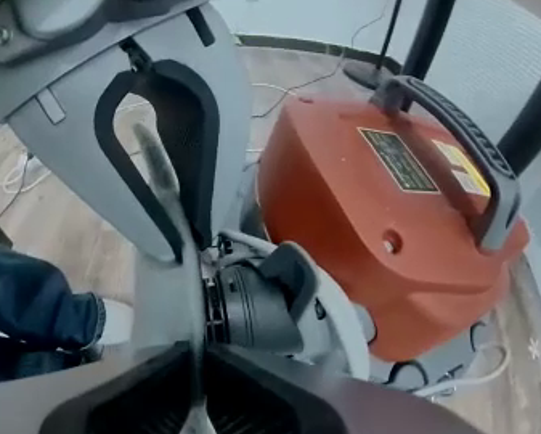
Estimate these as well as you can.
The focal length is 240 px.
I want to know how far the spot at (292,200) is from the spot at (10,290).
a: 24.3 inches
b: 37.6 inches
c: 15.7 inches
c
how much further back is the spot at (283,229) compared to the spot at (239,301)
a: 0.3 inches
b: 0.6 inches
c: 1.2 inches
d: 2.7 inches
c
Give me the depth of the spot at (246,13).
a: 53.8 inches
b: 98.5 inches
a
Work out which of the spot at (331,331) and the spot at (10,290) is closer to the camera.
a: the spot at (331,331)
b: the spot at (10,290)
a
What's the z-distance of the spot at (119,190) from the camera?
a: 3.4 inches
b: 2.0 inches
a
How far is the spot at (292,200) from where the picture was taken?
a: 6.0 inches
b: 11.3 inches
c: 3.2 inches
a
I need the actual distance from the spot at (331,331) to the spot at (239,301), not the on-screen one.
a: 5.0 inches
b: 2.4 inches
b
